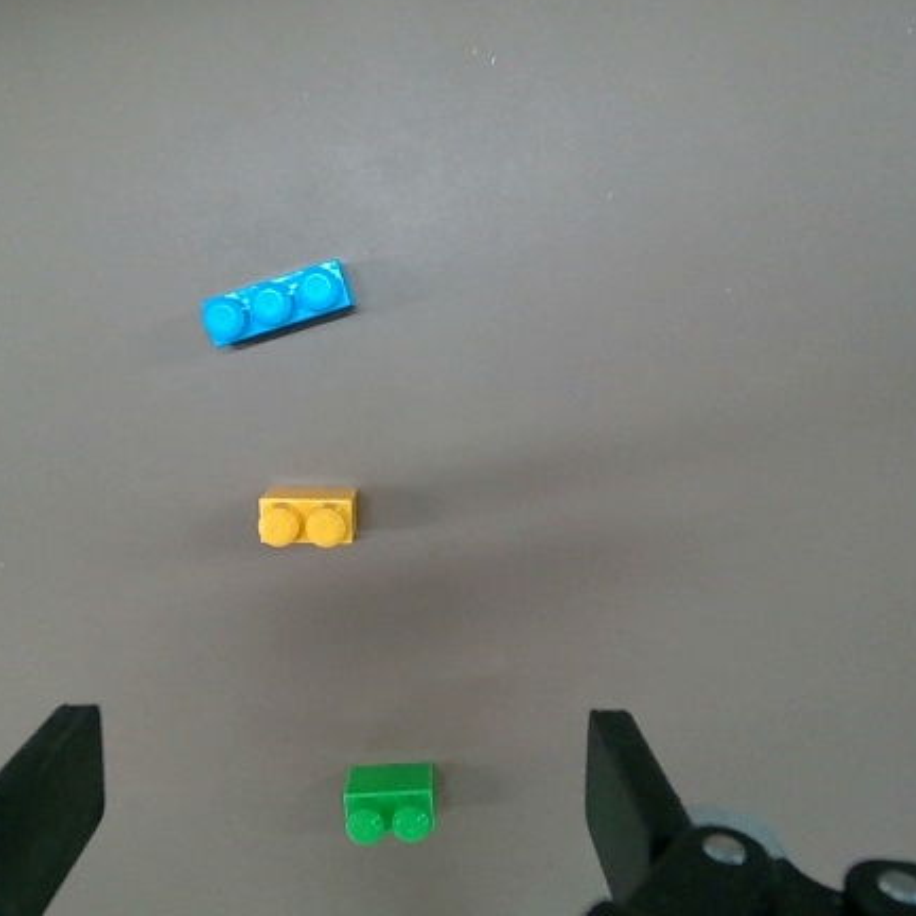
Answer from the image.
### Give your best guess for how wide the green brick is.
Around 6.4 cm

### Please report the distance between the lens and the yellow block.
Around 55.0 cm

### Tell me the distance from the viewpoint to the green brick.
Around 57.5 cm

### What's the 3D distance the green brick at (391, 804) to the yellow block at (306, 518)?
Around 21.4 cm

